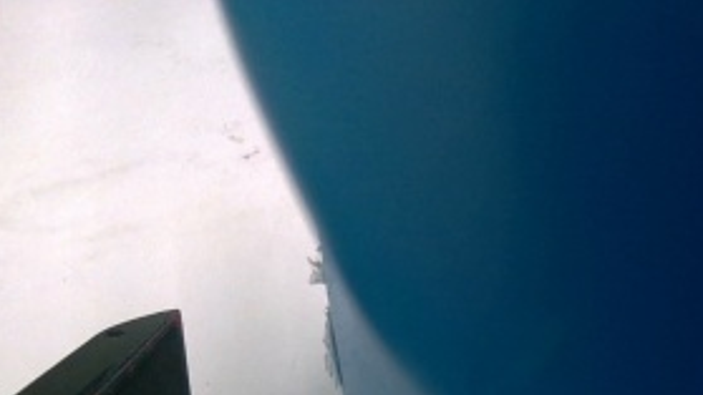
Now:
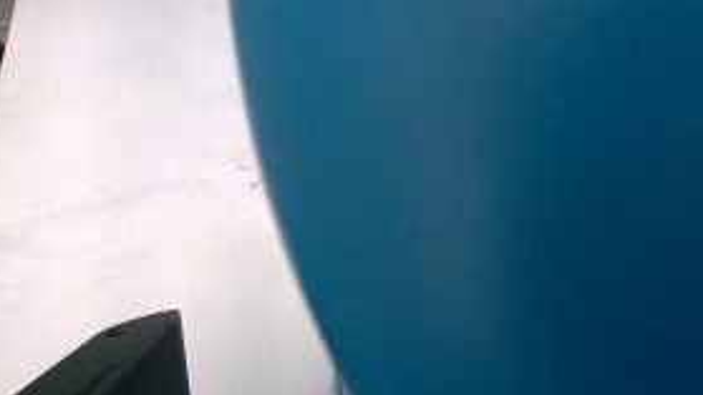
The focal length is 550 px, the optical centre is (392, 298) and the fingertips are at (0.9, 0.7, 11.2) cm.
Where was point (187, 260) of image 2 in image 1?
[179, 235]
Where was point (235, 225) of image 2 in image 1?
[228, 197]
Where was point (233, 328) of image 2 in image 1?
[225, 304]
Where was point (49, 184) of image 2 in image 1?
[33, 158]
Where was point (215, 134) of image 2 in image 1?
[205, 106]
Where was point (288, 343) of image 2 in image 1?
[284, 317]
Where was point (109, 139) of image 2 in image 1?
[96, 112]
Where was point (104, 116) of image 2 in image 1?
[91, 88]
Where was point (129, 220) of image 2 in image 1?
[118, 194]
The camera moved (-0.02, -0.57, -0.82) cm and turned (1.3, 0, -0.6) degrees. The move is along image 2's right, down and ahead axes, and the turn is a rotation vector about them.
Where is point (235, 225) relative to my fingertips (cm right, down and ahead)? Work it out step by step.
Match in image 1: (228, 197)
Lens distortion: small
Without the rotation = (228, 197) rotated by (-1.3, 0, 0.6) degrees = (230, 208)
Disparity in y = 208 - 225 = -17 px
Pixels from centre = 208 - 298 = -90 px
Depth = (focal length × move down - pixels from centre × move ahead) / disparity = (550 × (-0.57) - (-90) × (-0.82)) / (-17) = (-313.5 - 73.8) / (-17) = -387.3 / (-17) = 22.8 cm
Right of the camera = (x - centre x) × depth / focal length = (235 - 392) × 22.8 / 550 = -6.5 cm
Down from the camera = (y - centre y) × depth / focal length = (225 - 298) × 22.8 / 550 = -3.0 cm
From the fingertips = (right, down, depth) - fingertips = (-6.5, -3.0, 22.8) - (0.9, 0.7, 11.2) = (-7.4, -3.7, 11.6) cm
If I closed now, would that point be between the fingertips? no
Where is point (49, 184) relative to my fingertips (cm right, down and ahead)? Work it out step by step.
Match in image 1: (33, 158)
Lens distortion: small
Without the rotation = (33, 158) rotated by (-1.3, 0, 0.6) degrees = (36, 167)
Disparity in y = 167 - 184 = -17 px
Pixels from centre = 167 - 298 = -131 px
Depth = (focal length × move down - pixels from centre × move ahead) / disparity = (550 × (-0.57) - (-131) × (-0.82)) / (-17) = (-313.5 - 107.42) / (-17) = -420.92 / (-17) = 24.8 cm
Right of the camera = (x - centre x) × depth / focal length = (49 - 392) × 24.8 / 550 = -15.5 cm
Down from the camera = (y - centre y) × depth / focal length = (184 - 298) × 24.8 / 550 = -5.1 cm
From the fingertips = (right, down, depth) - fingertips = (-15.5, -5.1, 24.8) - (0.9, 0.7, 11.2) = (-16.4, -5.8, 13.6) cm
If I closed now, would that point be between the fingertips? no
